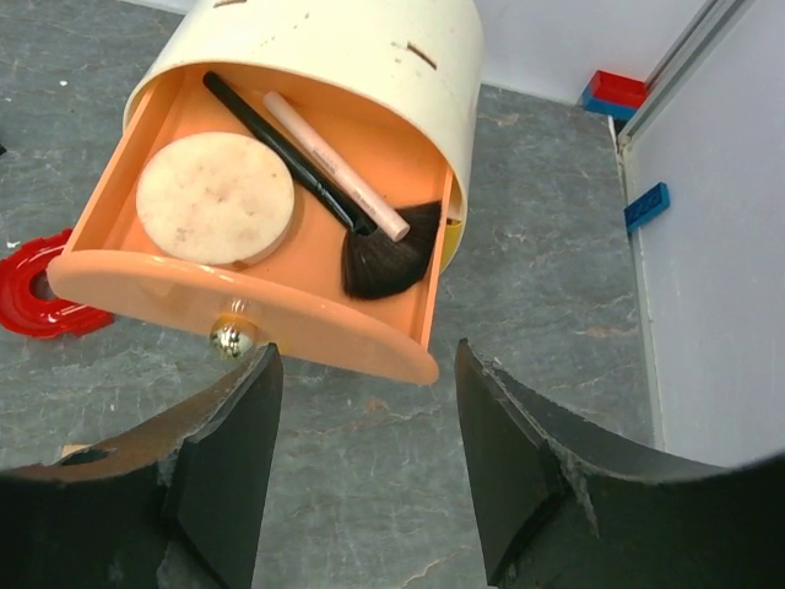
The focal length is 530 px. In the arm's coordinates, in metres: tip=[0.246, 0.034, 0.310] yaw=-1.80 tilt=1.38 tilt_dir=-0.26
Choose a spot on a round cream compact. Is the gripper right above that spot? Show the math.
Round cream compact: pixel (215, 196)
Going straight down, the gripper lands at: (313, 498)
Offset right in the image ~ -0.073 m
Offset up in the image ~ 0.137 m
Image right, in the arm's axes = (cos(yaw), sin(yaw)) = (cos(-1.80), sin(-1.80)) = (-0.227, -0.974)
Image up, in the arm's axes = (-sin(yaw), cos(yaw)) = (0.974, -0.227)
Move = offset right * image right + offset up * image up = -0.073 * (-0.227, -0.974) + 0.137 * (0.974, -0.227) = (0.150, 0.040) m
Target = tip + move = (0.246, 0.034) + (0.150, 0.040) = (0.396, 0.074) m
Distance to move = sqrt(0.150**2 + 0.040**2) = 0.155 m
Lined up (within 0.02 m)? 0.155 >= 0.02, so no
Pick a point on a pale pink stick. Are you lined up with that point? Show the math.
Pale pink stick: pixel (331, 162)
Going straight down, the gripper lands at: (313, 498)
Offset right in the image ~ -0.008 m (as if seen from straight overhead; perspective puts the point's pixel right of the landing spot)
Offset up in the image ~ 0.167 m
Image right, in the arm's axes = (cos(yaw), sin(yaw)) = (cos(-1.80), sin(-1.80)) = (-0.227, -0.974)
Image up, in the arm's axes = (-sin(yaw), cos(yaw)) = (0.974, -0.227)
Move = offset right * image right + offset up * image up = -0.008 * (-0.227, -0.974) + 0.167 * (0.974, -0.227) = (0.164, -0.030) m
Target = tip + move = (0.246, 0.034) + (0.164, -0.030) = (0.410, 0.004) m
Distance to move = sqrt(0.164**2 + (-0.030)**2) = 0.167 m
Lined up (within 0.02 m)? 0.167 >= 0.02, so no
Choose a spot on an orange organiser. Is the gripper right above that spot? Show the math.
Orange organiser: pixel (371, 61)
Going straight down, the gripper lands at: (313, 498)
Offset right in the image ~ 0.008 m
Offset up in the image ~ 0.190 m
Image right, in the arm's axes = (cos(yaw), sin(yaw)) = (cos(-1.80), sin(-1.80)) = (-0.227, -0.974)
Image up, in the arm's axes = (-sin(yaw), cos(yaw)) = (0.974, -0.227)
Move = offset right * image right + offset up * image up = 0.008 * (-0.227, -0.974) + 0.190 * (0.974, -0.227) = (0.183, -0.051) m
Target = tip + move = (0.246, 0.034) + (0.183, -0.051) = (0.429, -0.017) m
Distance to move = sqrt(0.183**2 + (-0.051)**2) = 0.190 m
Lined up (within 0.02 m)? 0.190 >= 0.02, so no
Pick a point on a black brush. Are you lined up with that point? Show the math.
Black brush: pixel (385, 264)
Going straight down, the gripper lands at: (313, 498)
Offset right in the image ~ 0.026 m
Offset up in the image ~ 0.103 m
Image right, in the arm's axes = (cos(yaw), sin(yaw)) = (cos(-1.80), sin(-1.80)) = (-0.227, -0.974)
Image up, in the arm's axes = (-sin(yaw), cos(yaw)) = (0.974, -0.227)
Move = offset right * image right + offset up * image up = 0.026 * (-0.227, -0.974) + 0.103 * (0.974, -0.227) = (0.094, -0.049) m
Target = tip + move = (0.246, 0.034) + (0.094, -0.049) = (0.340, -0.015) m
Distance to move = sqrt(0.094**2 + (-0.049)**2) = 0.106 m
Lined up (within 0.02 m)? 0.106 >= 0.02, so no
